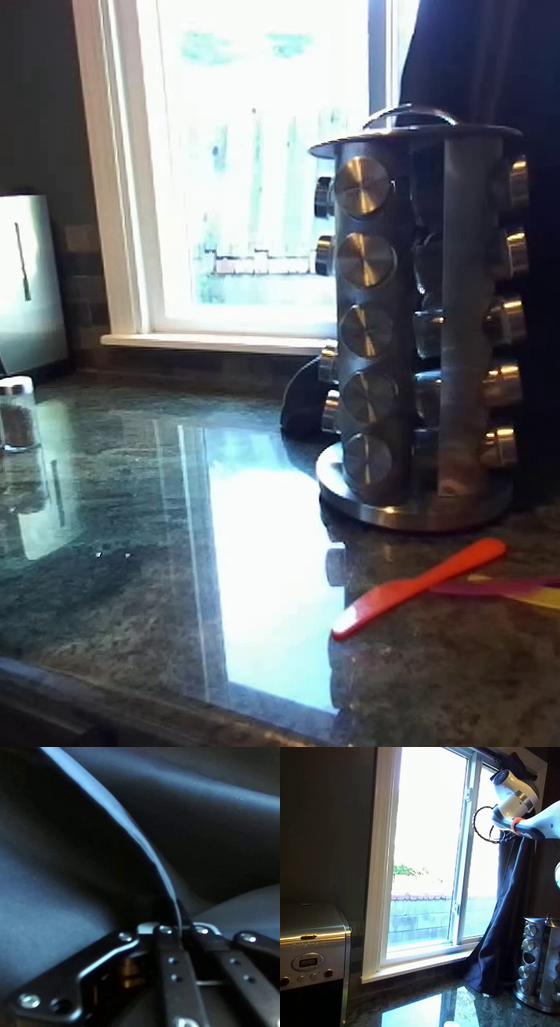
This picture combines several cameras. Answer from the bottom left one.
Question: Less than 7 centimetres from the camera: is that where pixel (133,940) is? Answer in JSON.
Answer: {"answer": false}

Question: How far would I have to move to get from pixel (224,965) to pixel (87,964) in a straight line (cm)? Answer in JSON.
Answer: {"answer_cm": 4.7}

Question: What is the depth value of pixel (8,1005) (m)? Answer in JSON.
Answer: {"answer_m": 0.078}

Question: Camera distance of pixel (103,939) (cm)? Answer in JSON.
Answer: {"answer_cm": 11.7}

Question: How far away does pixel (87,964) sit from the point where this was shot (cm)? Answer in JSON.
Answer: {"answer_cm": 10.0}

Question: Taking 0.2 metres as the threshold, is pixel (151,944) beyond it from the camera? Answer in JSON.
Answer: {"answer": false}

